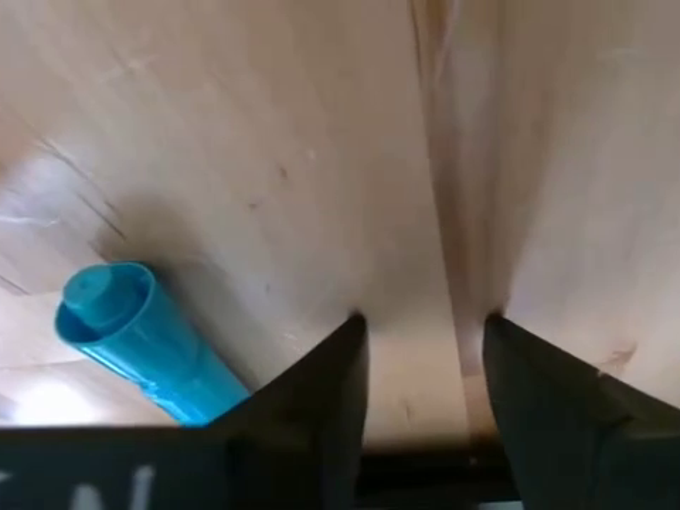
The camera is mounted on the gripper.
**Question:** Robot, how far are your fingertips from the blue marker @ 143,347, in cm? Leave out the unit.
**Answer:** 6.1

